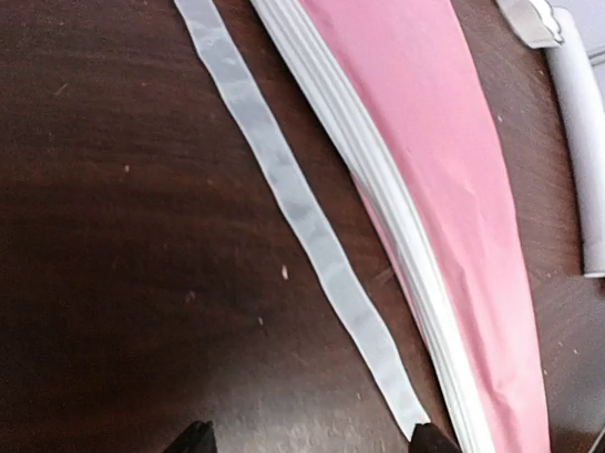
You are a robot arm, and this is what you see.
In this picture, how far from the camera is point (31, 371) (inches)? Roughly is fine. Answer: Its depth is about 4 inches.
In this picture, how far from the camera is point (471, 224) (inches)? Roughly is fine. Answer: Its depth is about 8 inches.
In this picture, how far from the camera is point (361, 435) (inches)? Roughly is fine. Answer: Its depth is about 6 inches.
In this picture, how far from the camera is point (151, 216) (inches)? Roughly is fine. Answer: Its depth is about 5 inches.
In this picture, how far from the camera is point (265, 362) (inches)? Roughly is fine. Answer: Its depth is about 5 inches.
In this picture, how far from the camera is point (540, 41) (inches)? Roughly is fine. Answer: Its depth is about 14 inches.
